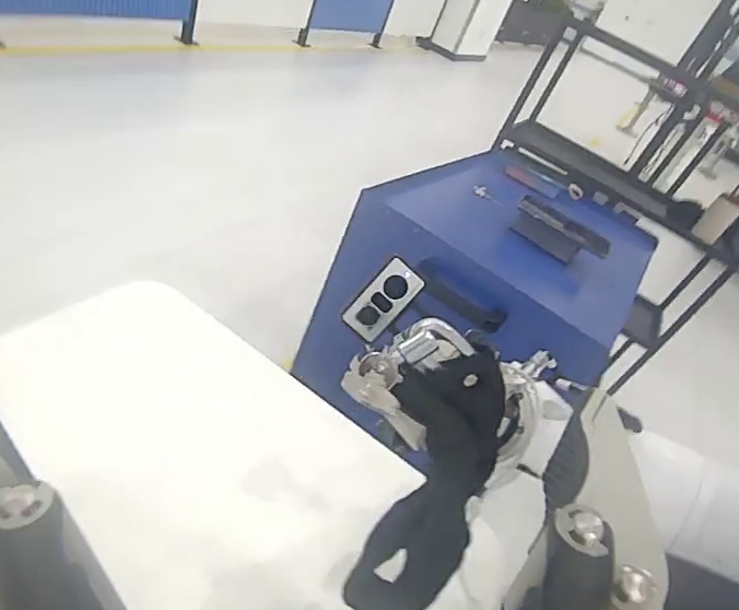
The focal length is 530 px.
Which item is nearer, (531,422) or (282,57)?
(531,422)

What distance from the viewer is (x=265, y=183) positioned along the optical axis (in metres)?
2.575

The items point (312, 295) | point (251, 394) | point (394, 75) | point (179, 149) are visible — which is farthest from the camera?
point (394, 75)

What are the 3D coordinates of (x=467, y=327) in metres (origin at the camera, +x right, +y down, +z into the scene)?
(0.134, 0.032, 0.742)

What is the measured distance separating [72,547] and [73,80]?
330.5cm

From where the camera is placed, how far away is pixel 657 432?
227.8 cm

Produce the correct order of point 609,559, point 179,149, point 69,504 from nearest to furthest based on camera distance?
point 609,559
point 69,504
point 179,149

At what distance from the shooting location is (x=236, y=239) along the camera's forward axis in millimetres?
2101

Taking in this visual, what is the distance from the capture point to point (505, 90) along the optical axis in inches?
230.54

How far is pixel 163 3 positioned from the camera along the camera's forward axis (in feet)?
11.376

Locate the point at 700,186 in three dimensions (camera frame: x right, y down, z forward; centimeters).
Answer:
(310.7, -110.7, 526.9)

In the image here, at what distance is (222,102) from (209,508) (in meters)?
3.152

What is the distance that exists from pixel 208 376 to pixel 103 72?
3004 mm

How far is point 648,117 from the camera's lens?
5261 mm

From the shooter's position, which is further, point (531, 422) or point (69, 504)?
point (69, 504)

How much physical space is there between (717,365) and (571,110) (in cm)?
349.1

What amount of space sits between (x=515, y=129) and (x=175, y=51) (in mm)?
2872

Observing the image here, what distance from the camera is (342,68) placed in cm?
489.6

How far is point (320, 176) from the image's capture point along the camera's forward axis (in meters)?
2.869

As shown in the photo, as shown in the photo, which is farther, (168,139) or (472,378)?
(168,139)

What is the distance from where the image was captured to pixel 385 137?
3.769 m

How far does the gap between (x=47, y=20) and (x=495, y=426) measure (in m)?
3.734

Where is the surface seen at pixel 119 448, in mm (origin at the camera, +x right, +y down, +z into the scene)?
(-254, 145, 499)
